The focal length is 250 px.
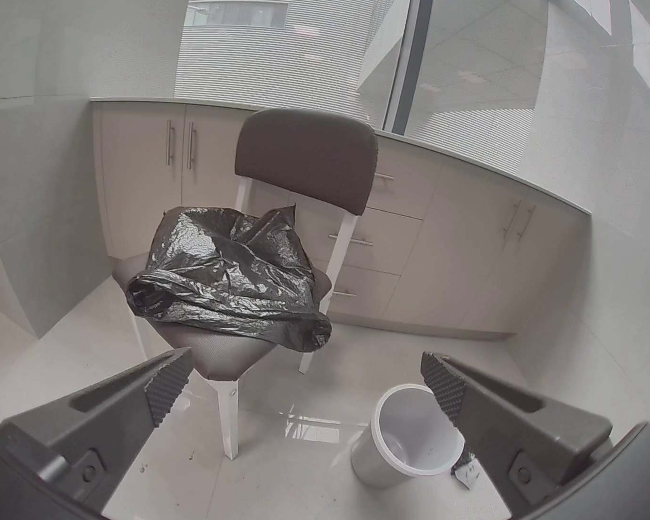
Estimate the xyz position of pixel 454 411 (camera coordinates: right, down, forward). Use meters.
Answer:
(0.047, 0.054, 0.076)

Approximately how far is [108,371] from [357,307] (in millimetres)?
925

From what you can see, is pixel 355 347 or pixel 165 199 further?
pixel 355 347

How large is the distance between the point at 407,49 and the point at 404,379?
1.393 metres

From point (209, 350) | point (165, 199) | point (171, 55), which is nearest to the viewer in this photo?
point (209, 350)

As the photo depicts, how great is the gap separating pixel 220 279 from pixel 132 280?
0.500 ft

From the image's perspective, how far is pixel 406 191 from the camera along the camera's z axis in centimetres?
73.5

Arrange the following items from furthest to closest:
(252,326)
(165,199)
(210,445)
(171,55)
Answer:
(171,55)
(165,199)
(210,445)
(252,326)

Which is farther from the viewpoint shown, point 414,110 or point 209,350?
point 414,110

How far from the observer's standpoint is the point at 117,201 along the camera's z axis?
2.397 feet

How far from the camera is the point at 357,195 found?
512 mm

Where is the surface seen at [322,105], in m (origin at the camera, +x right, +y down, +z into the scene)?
(-0.001, -0.734, 1.035)

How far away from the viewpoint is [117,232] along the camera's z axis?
2.623ft

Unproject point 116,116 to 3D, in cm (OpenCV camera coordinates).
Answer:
(-70.8, -47.6, 57.2)

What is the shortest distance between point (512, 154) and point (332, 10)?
1.188 m

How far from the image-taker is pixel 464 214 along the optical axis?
77.3 centimetres

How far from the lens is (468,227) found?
0.797 meters

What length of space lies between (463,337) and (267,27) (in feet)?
5.920

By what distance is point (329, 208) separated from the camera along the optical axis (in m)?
0.764

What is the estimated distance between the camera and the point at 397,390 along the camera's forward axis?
0.574 metres

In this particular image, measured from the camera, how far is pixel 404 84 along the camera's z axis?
90.1cm

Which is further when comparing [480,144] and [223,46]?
[480,144]

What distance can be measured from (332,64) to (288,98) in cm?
26.8
